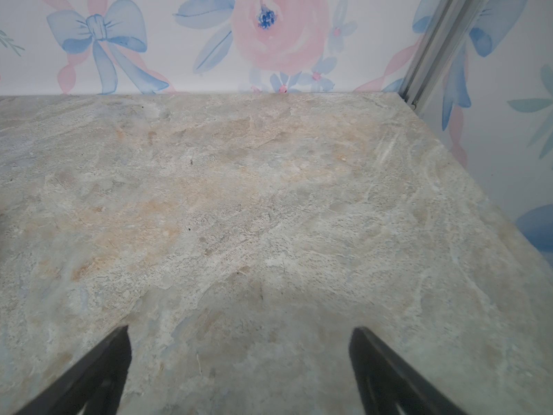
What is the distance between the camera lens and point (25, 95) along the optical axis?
12.53 inches

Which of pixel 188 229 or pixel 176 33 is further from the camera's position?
pixel 176 33

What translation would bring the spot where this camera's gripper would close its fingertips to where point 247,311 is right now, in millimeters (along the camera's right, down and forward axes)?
(-7, 20, 75)

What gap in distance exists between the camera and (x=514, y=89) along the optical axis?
312mm

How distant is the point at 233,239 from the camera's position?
204 mm

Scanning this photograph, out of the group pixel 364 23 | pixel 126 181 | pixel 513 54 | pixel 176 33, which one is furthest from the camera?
pixel 364 23

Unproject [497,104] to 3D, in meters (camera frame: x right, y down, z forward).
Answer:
(0.264, -0.117, 0.328)

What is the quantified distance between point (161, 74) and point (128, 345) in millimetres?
418

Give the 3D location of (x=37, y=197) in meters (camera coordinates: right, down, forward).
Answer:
(-0.246, -0.009, 0.205)

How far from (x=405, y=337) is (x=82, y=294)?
0.235 metres

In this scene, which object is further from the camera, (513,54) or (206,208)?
(513,54)

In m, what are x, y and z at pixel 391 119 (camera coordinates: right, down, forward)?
(0.157, -0.115, 0.353)

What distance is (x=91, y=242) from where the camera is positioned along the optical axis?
0.184 metres

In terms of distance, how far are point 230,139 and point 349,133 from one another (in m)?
0.156

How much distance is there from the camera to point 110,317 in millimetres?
151

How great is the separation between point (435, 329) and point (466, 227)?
0.355ft

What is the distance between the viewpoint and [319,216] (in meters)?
0.231

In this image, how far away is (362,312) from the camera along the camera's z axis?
180 millimetres

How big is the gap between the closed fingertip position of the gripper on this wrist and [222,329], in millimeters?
75

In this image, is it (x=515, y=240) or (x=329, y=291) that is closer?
(x=329, y=291)

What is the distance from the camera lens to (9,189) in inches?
8.16

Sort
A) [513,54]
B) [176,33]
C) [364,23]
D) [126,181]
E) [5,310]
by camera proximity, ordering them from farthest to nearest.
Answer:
[364,23] > [176,33] > [513,54] > [126,181] > [5,310]

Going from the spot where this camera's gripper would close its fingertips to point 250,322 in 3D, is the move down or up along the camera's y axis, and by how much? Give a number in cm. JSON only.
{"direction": "down", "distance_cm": 2.6}

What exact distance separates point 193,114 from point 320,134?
18.0 centimetres

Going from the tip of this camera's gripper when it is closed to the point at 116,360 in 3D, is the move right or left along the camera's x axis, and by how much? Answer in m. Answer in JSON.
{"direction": "left", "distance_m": 0.035}

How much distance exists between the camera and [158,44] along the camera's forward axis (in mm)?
342

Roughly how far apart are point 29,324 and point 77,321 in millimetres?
34
